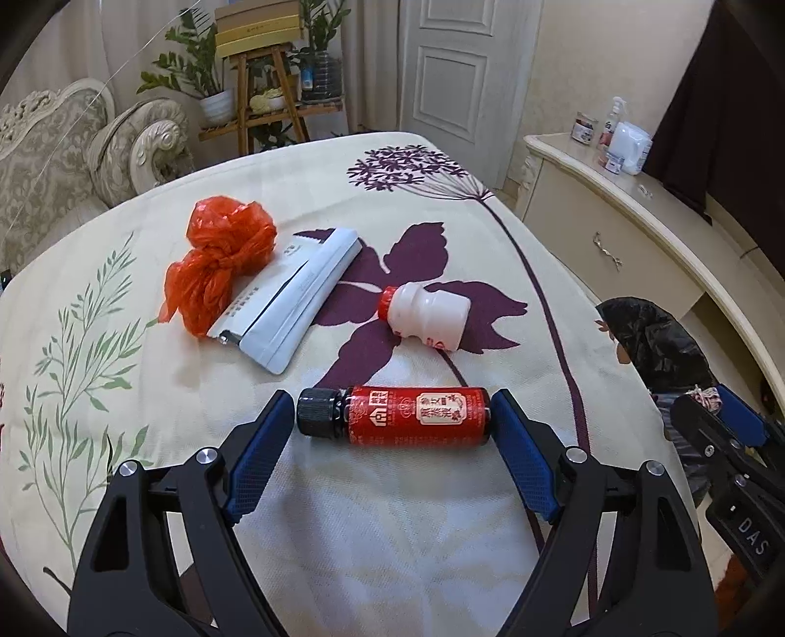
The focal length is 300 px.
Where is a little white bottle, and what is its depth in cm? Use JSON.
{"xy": [434, 317], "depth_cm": 12.7}
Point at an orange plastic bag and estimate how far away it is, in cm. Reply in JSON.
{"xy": [230, 235], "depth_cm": 14.1}
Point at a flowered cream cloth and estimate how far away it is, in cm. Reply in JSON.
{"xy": [361, 540], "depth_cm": 8.9}
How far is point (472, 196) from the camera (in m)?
0.222
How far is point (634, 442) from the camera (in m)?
0.105
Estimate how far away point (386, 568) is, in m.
0.083
